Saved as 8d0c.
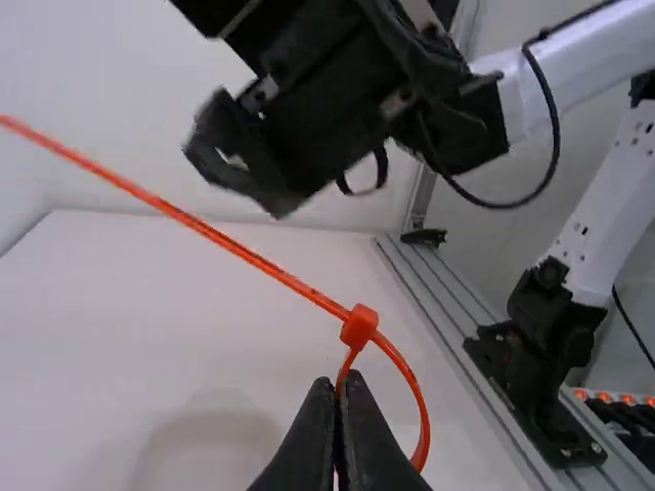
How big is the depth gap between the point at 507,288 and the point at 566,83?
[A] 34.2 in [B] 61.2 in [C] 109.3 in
[A]

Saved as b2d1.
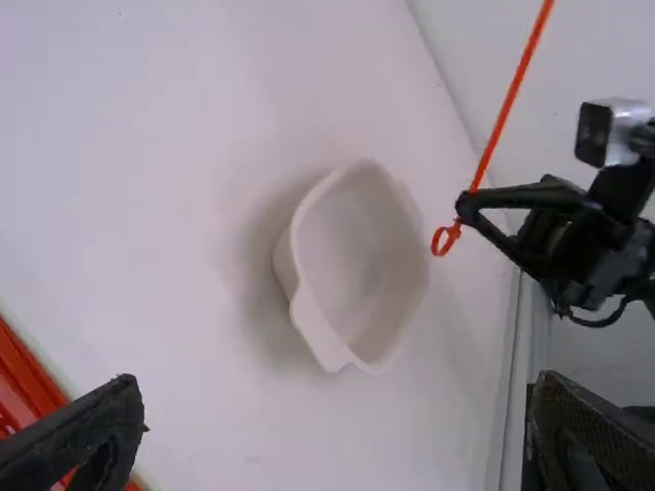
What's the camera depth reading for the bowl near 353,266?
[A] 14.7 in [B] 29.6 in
[A]

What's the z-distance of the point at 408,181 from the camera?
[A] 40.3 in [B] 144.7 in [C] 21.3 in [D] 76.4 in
[C]

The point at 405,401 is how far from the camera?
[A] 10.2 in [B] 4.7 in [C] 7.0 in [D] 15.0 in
[D]

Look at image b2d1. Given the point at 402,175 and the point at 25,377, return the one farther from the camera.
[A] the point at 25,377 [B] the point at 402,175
[B]

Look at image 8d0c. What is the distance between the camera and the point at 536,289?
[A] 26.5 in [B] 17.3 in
[B]

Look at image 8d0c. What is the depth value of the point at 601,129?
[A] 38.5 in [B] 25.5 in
[A]

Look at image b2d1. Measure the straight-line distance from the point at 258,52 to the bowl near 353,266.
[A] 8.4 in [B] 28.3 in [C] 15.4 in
[A]

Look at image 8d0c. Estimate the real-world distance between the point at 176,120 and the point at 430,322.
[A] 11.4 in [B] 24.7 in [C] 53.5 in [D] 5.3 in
[B]

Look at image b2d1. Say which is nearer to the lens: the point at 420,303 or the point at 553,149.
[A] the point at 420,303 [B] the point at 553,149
[A]

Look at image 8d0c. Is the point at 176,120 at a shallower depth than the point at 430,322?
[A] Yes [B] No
[B]

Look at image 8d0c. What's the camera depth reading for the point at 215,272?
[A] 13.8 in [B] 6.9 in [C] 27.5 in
[C]

